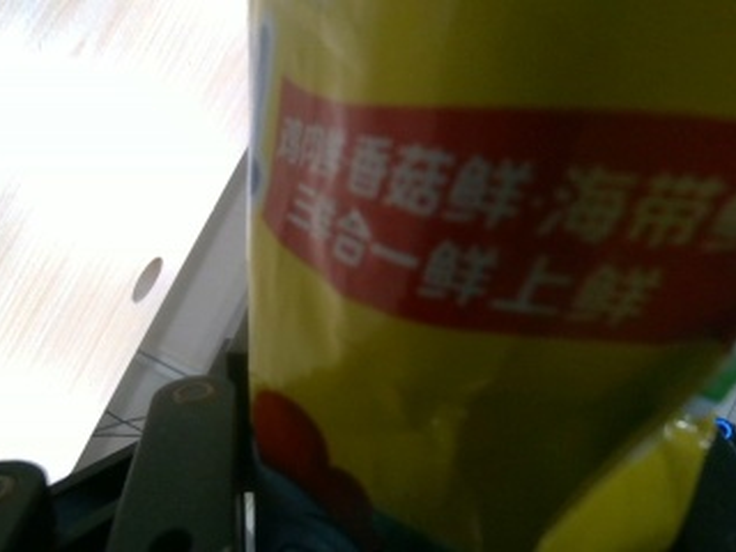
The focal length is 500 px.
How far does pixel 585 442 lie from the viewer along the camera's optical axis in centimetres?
5.8

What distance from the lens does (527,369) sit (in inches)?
2.13

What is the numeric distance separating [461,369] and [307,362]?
0.019 m

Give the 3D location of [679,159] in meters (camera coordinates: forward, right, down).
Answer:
(0.047, 0.028, -0.011)

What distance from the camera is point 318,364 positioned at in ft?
0.197

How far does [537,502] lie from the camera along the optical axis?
0.196ft

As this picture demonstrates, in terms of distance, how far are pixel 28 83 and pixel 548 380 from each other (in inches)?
10.08

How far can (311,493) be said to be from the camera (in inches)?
2.60

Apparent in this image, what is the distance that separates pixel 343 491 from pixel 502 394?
2.4 centimetres

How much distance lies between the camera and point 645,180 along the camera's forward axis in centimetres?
4.7

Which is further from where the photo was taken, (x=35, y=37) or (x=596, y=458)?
(x=35, y=37)

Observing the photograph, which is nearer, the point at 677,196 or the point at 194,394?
the point at 677,196

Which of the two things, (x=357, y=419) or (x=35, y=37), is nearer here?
(x=357, y=419)

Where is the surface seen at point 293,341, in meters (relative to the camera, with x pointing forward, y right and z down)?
(0.062, -0.009, 0.008)

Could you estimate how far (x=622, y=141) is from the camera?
0.151 ft

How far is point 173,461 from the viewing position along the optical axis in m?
0.064

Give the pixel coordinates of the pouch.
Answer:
(534, 286)
